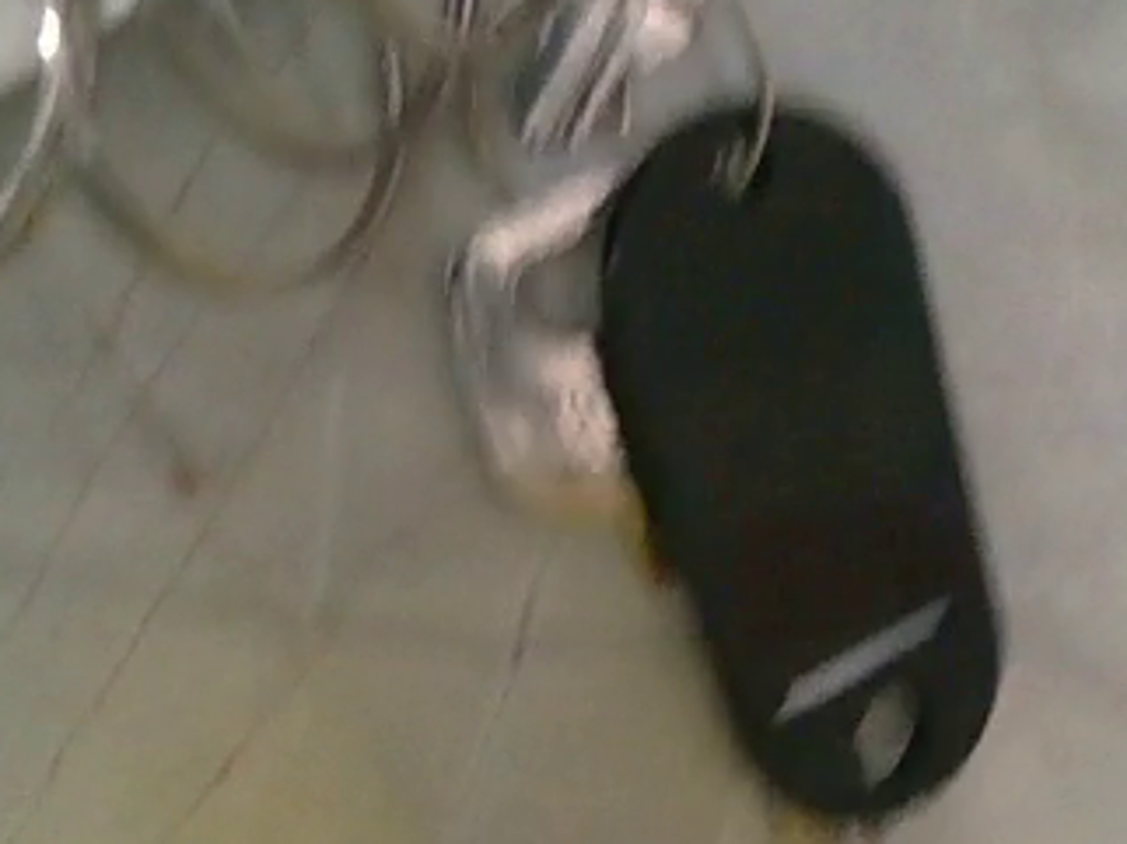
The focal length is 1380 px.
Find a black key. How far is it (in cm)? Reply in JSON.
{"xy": [796, 457], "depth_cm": 8.7}
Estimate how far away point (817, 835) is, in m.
0.10
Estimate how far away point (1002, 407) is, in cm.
9.4
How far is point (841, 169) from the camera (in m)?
0.09
